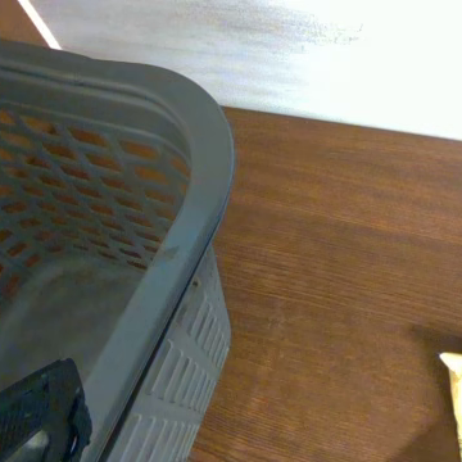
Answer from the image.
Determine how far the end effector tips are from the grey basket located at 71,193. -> The fingertips are 29.1cm from the grey basket located at 71,193.
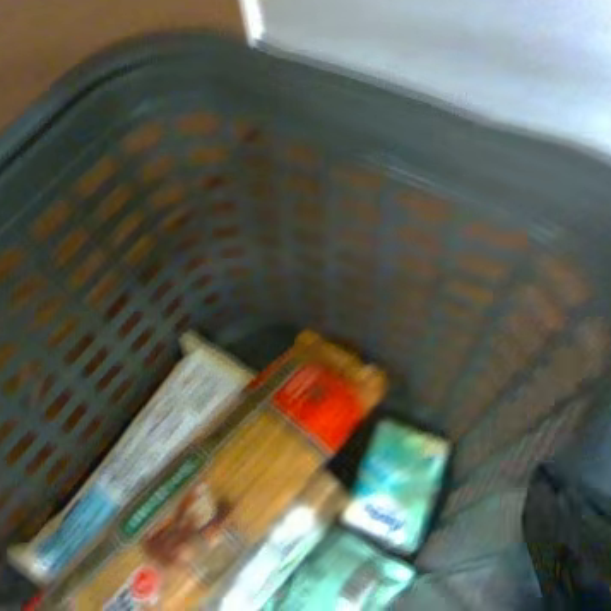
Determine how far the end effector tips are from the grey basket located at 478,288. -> The fingertips are 22.3cm from the grey basket located at 478,288.
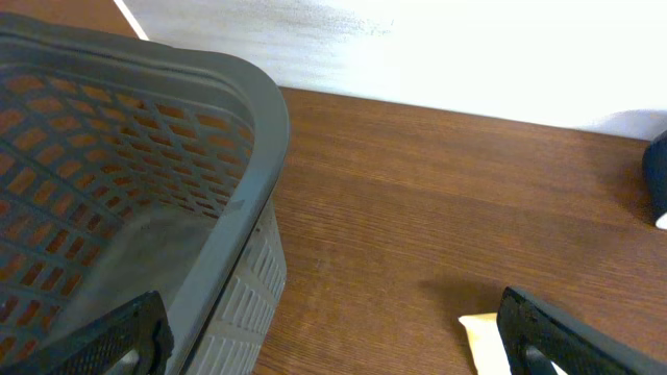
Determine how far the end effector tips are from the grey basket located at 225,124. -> The fingertips are 19.1cm from the grey basket located at 225,124.
